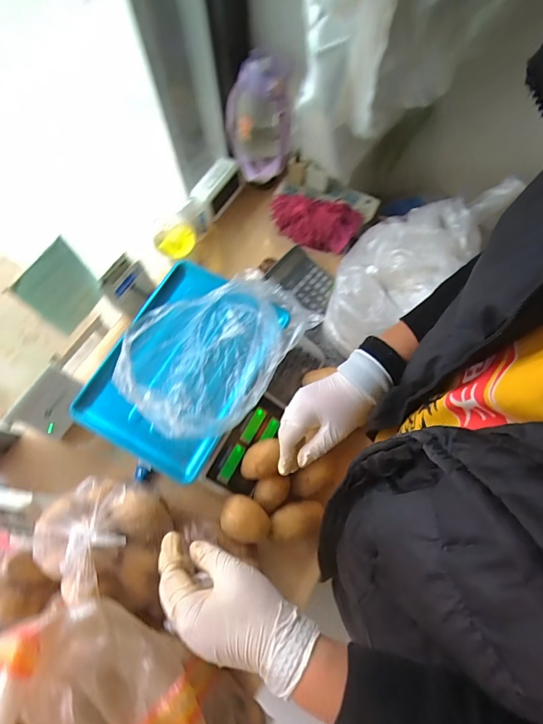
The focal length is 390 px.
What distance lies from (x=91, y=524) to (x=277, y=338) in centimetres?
36.1

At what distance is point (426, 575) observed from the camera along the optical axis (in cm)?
24.2

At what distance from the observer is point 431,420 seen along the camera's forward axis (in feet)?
1.109

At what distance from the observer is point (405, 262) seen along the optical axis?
2.175 ft

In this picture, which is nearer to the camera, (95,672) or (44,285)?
(95,672)

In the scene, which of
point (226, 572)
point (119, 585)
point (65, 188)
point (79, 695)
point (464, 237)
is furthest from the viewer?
point (65, 188)

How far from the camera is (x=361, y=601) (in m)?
0.465

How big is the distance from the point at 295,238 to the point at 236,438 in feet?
1.528

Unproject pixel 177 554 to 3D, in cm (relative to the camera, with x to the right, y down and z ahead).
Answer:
(-8.7, 17.9, 36.2)

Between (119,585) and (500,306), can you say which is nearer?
(500,306)

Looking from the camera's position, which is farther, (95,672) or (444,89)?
(444,89)

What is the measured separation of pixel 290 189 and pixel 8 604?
920 mm

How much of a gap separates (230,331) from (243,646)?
1.519ft

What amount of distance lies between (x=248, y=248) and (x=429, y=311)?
0.540 metres

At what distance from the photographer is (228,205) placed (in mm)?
907

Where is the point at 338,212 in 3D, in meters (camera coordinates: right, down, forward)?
(0.144, -0.321, 0.838)

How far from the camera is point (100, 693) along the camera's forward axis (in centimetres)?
39.8

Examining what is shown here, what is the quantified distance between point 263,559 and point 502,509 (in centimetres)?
62.3

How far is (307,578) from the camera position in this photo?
67.7 centimetres

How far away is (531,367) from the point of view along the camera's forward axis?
9.20 inches

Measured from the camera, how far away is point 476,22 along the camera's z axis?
1.891 feet

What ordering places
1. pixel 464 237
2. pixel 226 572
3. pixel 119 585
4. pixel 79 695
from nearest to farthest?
pixel 226 572
pixel 79 695
pixel 119 585
pixel 464 237

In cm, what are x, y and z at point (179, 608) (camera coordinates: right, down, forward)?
(-7.5, 20.2, 31.9)
